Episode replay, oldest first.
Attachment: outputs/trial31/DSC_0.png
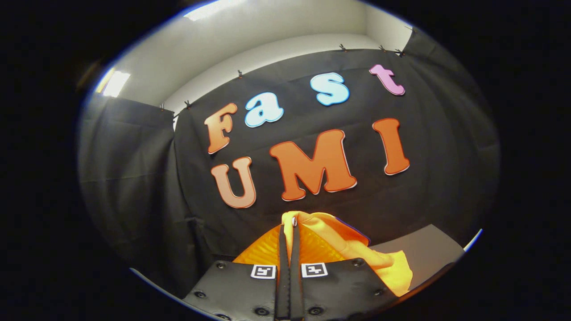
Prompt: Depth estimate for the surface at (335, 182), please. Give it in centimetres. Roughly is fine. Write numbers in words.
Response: Sixty-nine centimetres

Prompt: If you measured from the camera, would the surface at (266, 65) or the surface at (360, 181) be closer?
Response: The surface at (360, 181)

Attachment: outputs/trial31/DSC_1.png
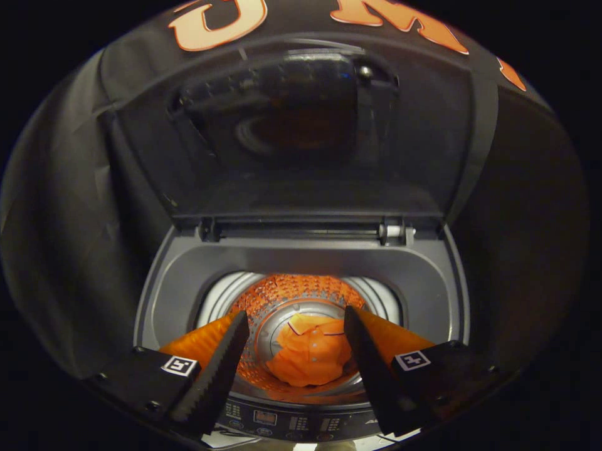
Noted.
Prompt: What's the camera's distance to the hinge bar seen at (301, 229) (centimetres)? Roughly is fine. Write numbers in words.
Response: Twenty-one centimetres

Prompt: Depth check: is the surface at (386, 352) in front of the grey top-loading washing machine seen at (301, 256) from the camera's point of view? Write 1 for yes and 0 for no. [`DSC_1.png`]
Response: 1

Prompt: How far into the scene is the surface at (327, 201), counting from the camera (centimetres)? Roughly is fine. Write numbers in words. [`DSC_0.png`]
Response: Seventy centimetres

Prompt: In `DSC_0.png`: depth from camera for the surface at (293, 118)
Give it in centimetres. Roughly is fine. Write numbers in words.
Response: Seventy-six centimetres

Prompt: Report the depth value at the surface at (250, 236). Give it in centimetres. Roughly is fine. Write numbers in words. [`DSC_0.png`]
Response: Eighty-three centimetres

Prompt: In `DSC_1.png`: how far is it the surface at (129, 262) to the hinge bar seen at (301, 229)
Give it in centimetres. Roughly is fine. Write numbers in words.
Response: Seventy-one centimetres

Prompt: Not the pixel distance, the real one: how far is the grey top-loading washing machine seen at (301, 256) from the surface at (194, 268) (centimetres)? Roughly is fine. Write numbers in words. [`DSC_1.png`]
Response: Thirteen centimetres

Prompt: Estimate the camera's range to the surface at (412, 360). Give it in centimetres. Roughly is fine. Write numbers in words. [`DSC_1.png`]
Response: Six centimetres

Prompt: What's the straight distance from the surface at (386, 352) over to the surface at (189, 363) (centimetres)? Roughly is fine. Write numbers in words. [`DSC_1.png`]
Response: Nine centimetres

